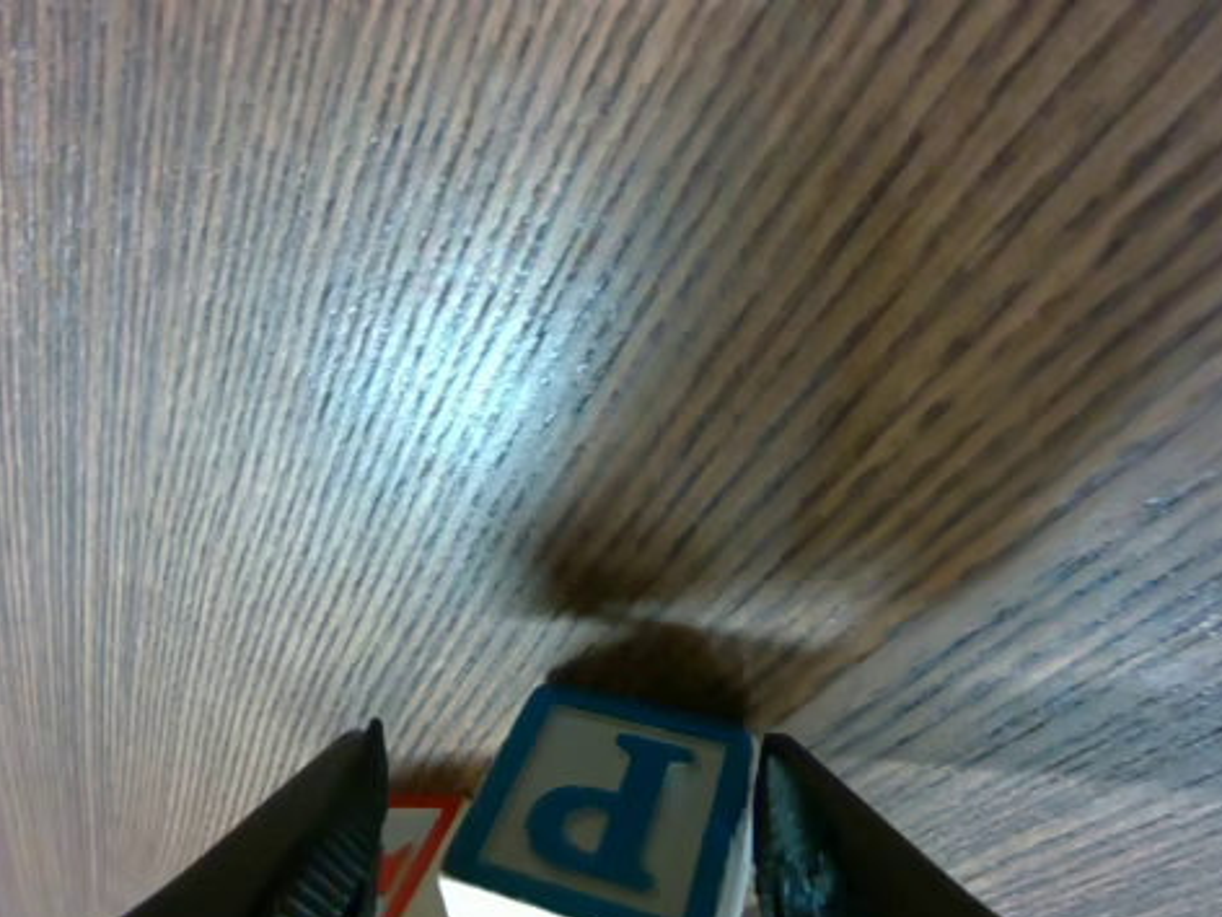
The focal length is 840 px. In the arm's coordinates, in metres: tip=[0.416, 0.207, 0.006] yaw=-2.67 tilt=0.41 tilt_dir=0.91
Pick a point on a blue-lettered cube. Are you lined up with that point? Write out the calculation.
Blue-lettered cube: at (604, 837)
Spot straight below the gripper: (567, 772)
Gap right in the image ≈ 0.006 m
Gap up in the image ≈ -0.003 m
Image right, in the arm's axes = (cos(yaw), sin(yaw)) = (cos(-2.67), sin(-2.67)) = (-0.891, -0.454)
Image up, in the arm's axes = (-sin(yaw), cos(yaw)) = (0.454, -0.891)
Move = gap right × image right + gap up × image up = 0.006 × (-0.891, -0.454) + (-0.003) × (0.454, -0.891) = (-0.007, 0.000) m
Goal = tip + move = (0.416, 0.207) + (-0.007, 0.000) = (0.409, 0.207) m
Length of the move = √((-0.007)² + 0.000²) = 0.007 m
Lined up (within 0.02 m)? 0.007 < 0.02, so yes
